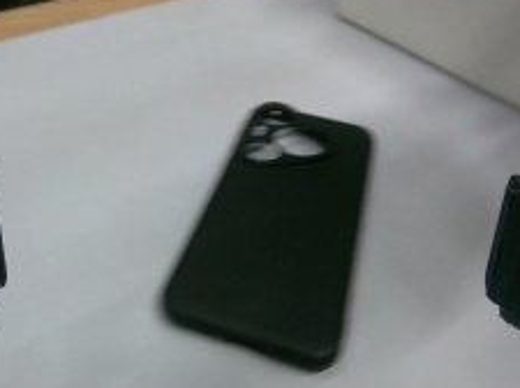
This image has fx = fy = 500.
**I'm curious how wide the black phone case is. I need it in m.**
0.072 m

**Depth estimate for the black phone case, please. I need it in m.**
0.217 m

